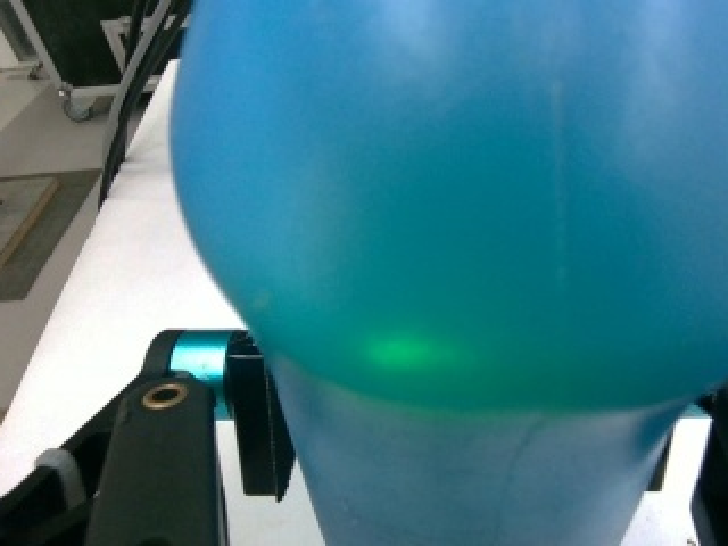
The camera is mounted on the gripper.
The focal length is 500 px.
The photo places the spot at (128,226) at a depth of 12 inches.
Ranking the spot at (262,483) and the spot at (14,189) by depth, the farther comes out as the spot at (14,189).
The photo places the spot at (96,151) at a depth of 66 inches.
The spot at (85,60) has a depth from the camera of 67 inches.
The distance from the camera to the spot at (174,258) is 11 inches.
